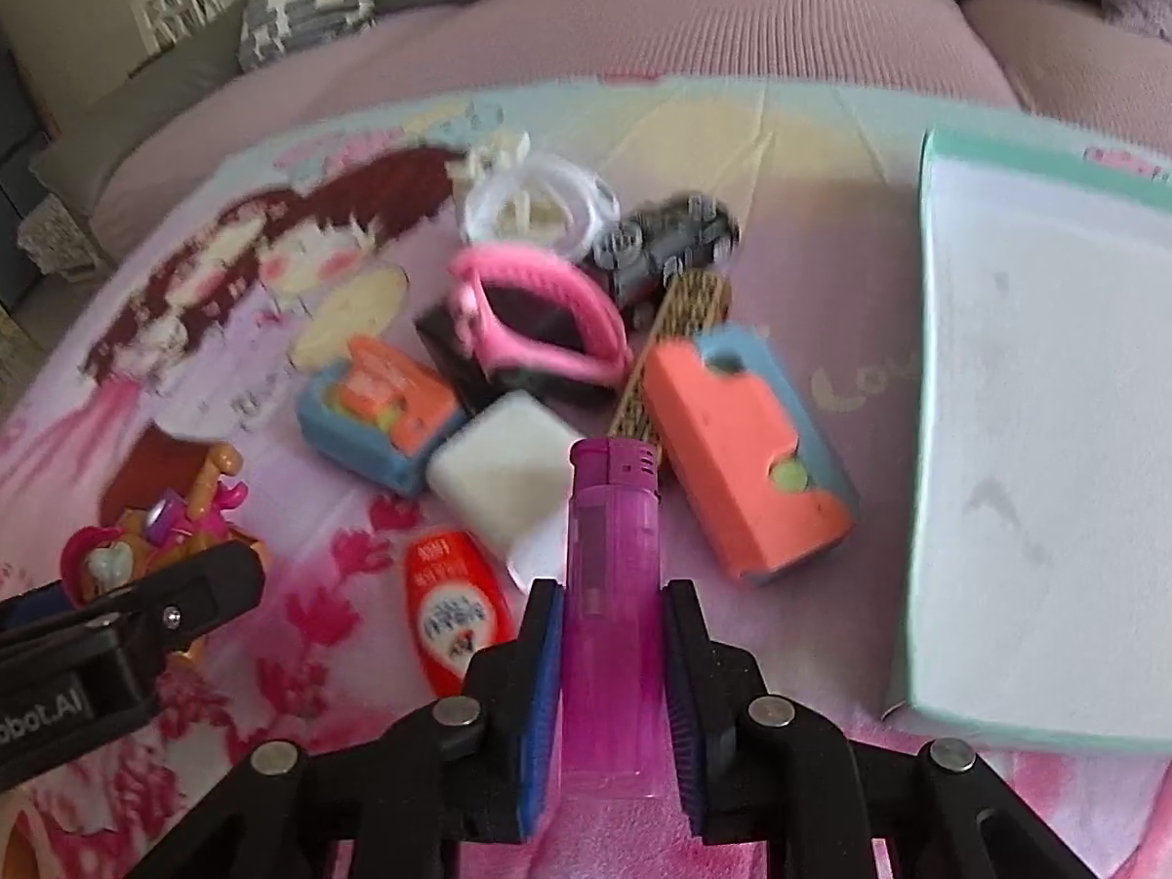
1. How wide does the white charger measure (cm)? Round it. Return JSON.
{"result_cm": 4}
